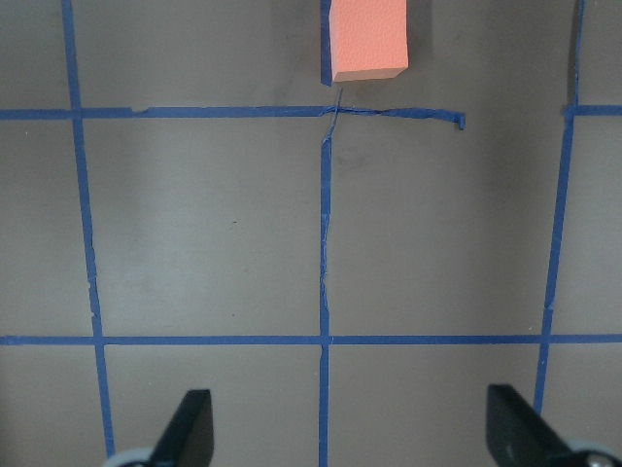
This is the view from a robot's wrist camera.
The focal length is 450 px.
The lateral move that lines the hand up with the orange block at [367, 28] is 32 millimeters to the right.
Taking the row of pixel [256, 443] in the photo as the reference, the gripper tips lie above it.
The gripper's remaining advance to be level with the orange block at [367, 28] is 231 millimeters.
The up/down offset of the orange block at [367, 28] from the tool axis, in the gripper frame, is 200 millimeters up.
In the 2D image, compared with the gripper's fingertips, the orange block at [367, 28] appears higher.
